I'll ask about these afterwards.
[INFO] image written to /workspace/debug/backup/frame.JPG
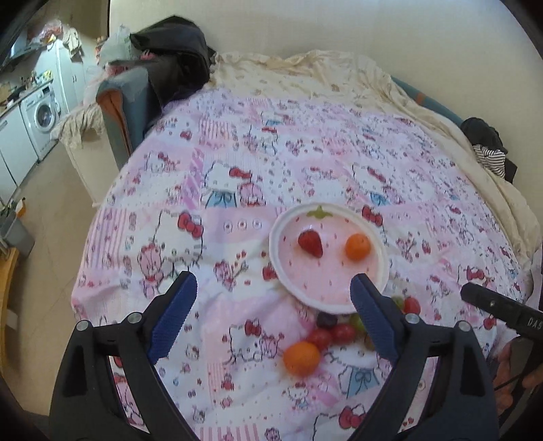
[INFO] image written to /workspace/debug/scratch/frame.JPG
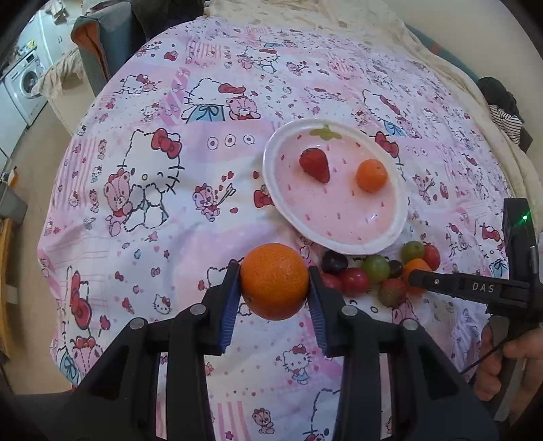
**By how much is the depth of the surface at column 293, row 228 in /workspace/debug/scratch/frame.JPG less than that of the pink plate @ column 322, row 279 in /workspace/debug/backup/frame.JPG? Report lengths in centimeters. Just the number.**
8.1

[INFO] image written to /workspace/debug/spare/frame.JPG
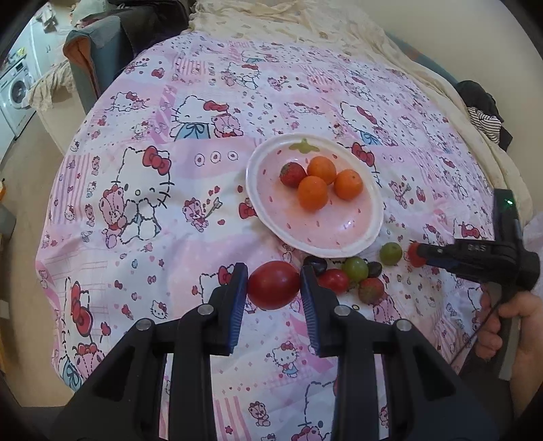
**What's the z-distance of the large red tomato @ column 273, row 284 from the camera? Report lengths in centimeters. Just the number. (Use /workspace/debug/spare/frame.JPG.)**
11.1

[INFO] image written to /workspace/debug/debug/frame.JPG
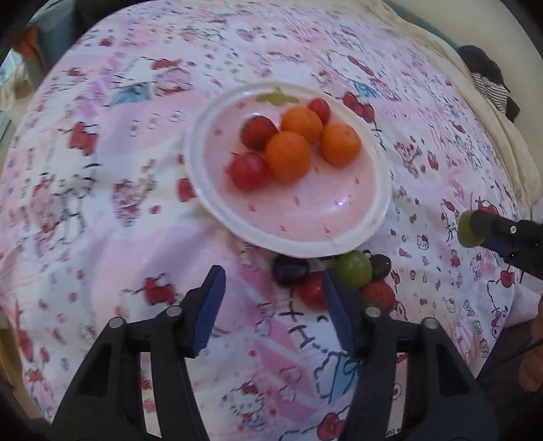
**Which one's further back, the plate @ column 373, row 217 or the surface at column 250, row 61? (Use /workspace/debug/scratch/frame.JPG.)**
surface at column 250, row 61

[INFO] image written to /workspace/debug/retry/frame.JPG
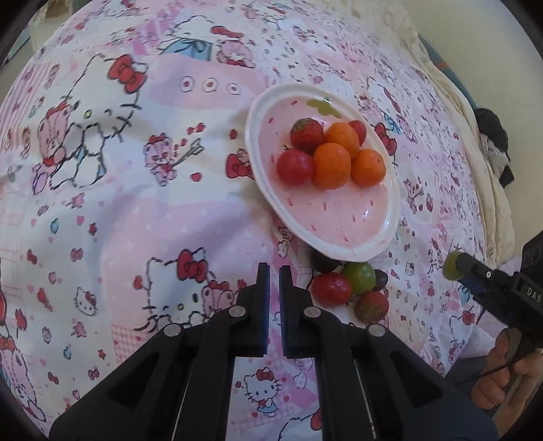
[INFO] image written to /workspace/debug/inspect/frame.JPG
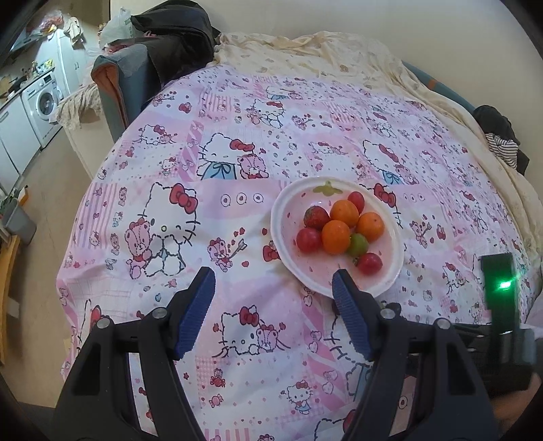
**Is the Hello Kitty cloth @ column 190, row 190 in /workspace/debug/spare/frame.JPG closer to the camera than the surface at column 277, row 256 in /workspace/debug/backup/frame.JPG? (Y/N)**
Y

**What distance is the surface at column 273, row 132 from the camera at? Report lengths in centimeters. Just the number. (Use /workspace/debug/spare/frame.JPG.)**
31.3

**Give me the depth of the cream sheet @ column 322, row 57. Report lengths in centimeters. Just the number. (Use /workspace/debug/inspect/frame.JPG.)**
97.5

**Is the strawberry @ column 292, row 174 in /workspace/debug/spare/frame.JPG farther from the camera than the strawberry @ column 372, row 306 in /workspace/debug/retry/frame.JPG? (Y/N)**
Y

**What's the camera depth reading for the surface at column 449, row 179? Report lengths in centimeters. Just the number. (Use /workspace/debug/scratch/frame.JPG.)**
28.2

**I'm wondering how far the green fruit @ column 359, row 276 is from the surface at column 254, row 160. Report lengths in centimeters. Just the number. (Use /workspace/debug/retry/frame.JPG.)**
13.2

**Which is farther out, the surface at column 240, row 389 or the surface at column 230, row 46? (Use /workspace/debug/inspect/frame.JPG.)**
surface at column 230, row 46

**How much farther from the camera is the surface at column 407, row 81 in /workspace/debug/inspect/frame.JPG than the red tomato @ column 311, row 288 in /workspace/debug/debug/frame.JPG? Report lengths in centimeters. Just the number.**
71.3

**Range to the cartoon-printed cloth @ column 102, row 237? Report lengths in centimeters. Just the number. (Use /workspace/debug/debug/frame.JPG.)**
12.0

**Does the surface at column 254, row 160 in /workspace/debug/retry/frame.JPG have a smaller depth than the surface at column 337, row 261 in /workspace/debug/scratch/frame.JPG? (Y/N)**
Y

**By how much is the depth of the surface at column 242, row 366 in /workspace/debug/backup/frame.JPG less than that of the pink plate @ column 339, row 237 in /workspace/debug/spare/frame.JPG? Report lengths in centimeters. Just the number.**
6.8

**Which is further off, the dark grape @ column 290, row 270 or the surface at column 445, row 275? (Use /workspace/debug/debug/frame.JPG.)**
surface at column 445, row 275

